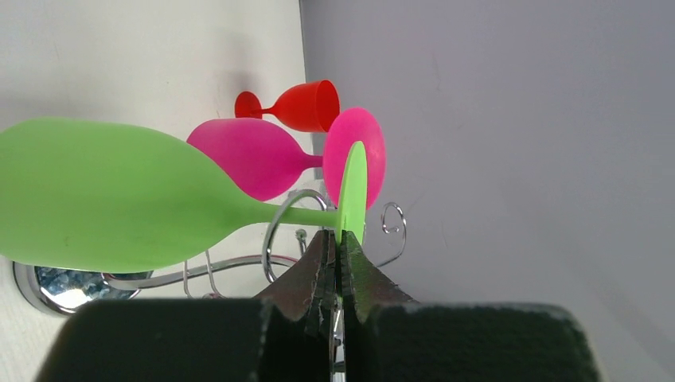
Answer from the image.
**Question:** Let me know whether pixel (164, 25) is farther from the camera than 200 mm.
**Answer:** yep

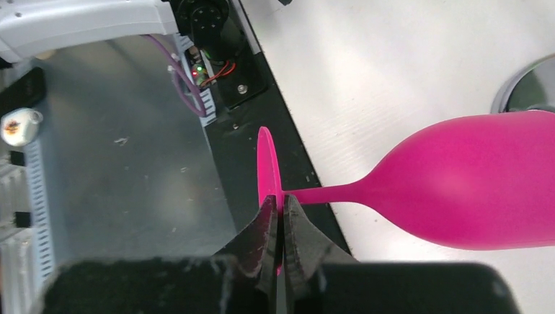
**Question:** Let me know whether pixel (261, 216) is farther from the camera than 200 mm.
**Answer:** nope

